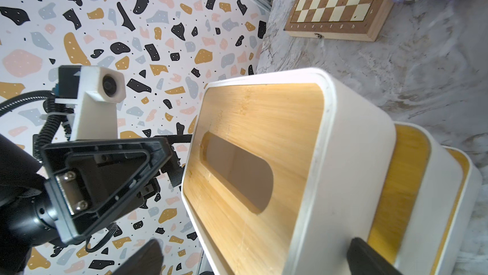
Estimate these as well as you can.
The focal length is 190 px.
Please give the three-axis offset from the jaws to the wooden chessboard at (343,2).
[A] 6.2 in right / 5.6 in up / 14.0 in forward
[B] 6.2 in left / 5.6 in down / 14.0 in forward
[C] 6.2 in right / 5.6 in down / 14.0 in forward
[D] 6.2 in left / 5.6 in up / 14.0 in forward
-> A
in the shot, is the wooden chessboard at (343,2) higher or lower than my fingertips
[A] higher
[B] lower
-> A
